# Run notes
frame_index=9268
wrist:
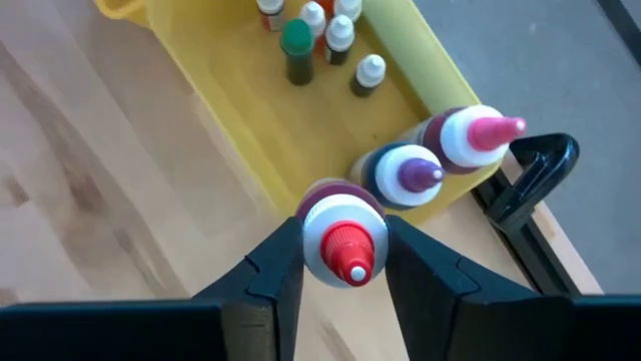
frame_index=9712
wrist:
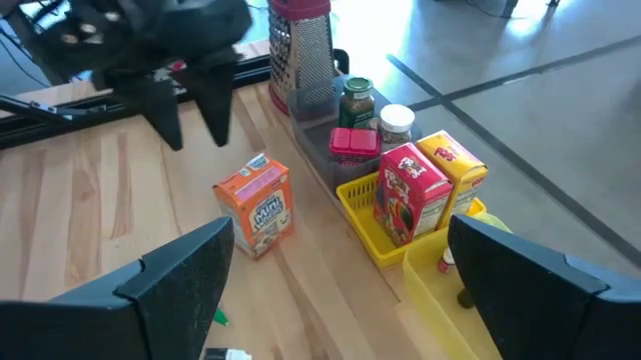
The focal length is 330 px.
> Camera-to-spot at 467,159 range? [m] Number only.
0.347
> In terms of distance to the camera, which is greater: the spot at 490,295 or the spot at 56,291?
spot at 56,291
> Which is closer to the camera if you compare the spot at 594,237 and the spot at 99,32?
spot at 99,32
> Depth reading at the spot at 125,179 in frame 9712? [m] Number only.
0.513
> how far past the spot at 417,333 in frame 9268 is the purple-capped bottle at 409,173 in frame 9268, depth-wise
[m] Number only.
0.056
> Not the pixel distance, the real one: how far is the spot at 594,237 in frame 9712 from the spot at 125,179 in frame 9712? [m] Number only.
1.733
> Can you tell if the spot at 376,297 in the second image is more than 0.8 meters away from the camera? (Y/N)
N.
